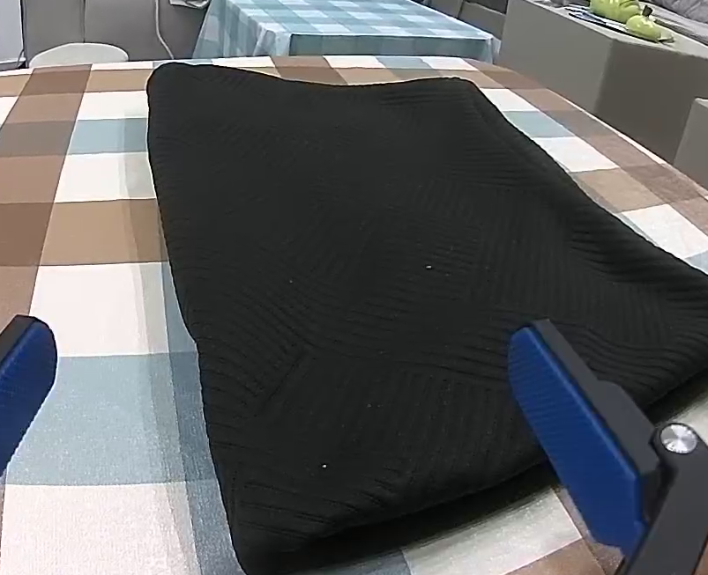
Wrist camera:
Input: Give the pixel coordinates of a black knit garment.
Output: (x=402, y=281)
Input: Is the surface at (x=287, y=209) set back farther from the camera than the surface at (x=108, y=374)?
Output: Yes
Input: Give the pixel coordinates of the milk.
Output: Not visible
